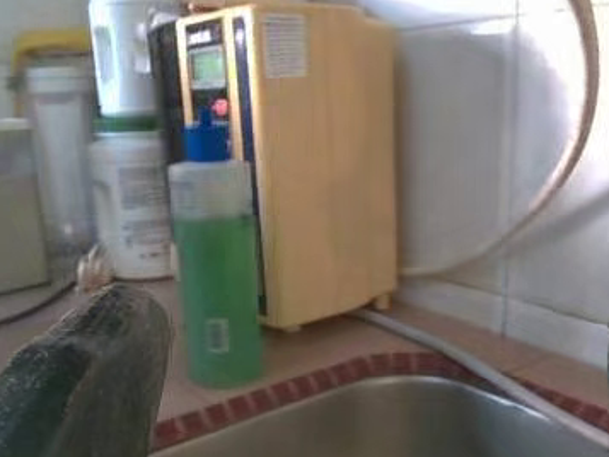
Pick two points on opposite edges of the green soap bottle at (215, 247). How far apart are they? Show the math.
Real size ≈ 5.8 cm
Opposite edges: (177, 251), (255, 244)
Size in the image = sqrt((255 - 177)^2 + (251 - 244)^2) = 78 px
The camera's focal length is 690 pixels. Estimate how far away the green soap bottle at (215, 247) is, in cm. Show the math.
Distance from the camera = focal length * real size / size in the image = 690 * 5.8 / 78 = 51.3 cm
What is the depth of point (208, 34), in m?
0.59
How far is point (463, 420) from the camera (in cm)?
54.9
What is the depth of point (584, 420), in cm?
47.3
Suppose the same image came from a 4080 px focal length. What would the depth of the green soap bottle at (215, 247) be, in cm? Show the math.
Distance from the camera = focal length * real size / size in the image = 4080 * 5.8 / 78 = 303.4 cm
